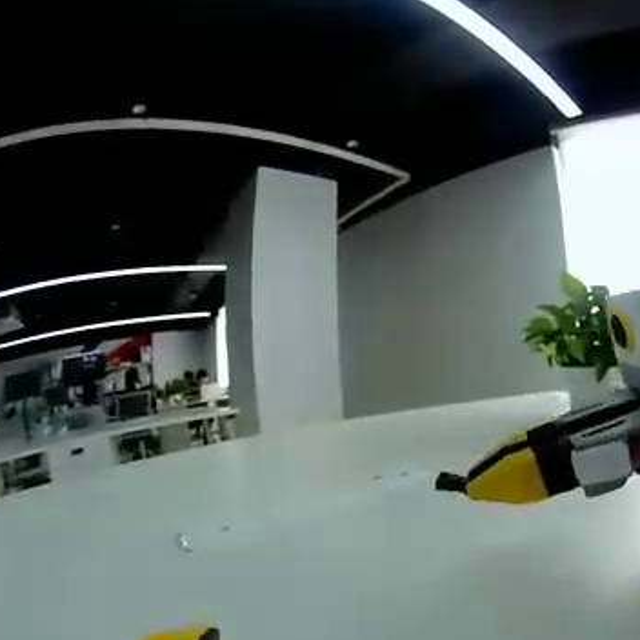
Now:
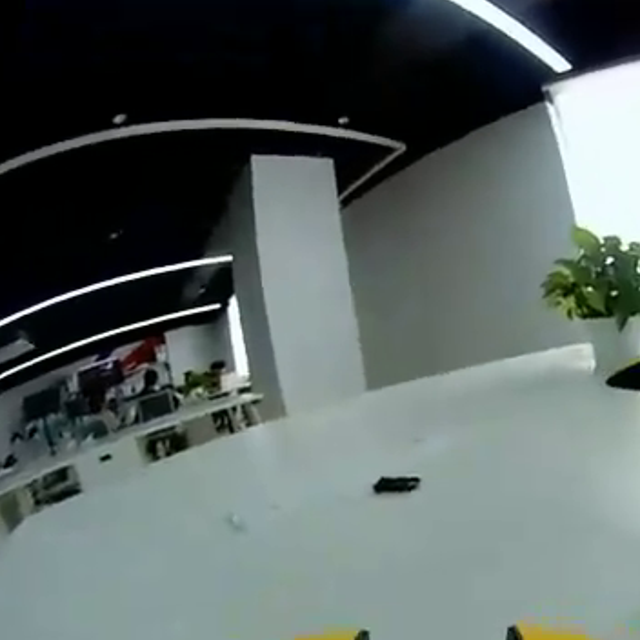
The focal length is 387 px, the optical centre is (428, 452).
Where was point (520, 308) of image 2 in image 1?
[505, 351]
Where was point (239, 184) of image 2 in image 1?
[242, 194]
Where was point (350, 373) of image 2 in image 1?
[327, 399]
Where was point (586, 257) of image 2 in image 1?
[571, 305]
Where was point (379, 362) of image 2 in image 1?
[359, 391]
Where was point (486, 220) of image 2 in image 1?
[479, 260]
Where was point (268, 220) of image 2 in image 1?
[266, 235]
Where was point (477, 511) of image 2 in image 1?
[423, 558]
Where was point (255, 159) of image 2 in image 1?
[262, 171]
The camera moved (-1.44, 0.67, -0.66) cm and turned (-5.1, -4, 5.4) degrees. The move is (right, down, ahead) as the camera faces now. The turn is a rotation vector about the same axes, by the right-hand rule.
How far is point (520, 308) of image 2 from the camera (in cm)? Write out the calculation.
Same point in image 1: (505, 351)
Lens distortion: too large to triangulate
Estimated depth ≈ 247.9 cm
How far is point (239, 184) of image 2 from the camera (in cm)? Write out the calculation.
Same point in image 1: (242, 194)
Lens distortion: too large to triangulate
Estimated depth ≈ 209.0 cm
